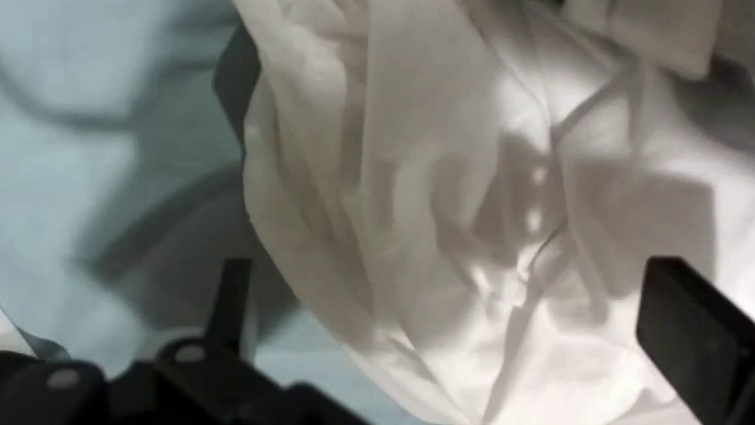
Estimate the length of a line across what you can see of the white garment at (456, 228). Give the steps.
Real size ≈ 12.0 cm
Opposite edges: (344, 344), (623, 59)
Size in pixels = √((623 − 344)² + (344 − 59)²) = 399 px
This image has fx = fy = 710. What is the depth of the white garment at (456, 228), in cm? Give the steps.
Depth = focal length × real size ÷ size in pixels = 710 × 12.0 ÷ 399 = 21.4 cm
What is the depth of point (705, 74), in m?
0.175
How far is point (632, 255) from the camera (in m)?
0.190
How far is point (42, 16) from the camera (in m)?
0.249
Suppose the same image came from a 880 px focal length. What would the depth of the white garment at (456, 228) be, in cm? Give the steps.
Depth = focal length × real size ÷ size in pixels = 880 × 12.0 ÷ 399 = 26.5 cm
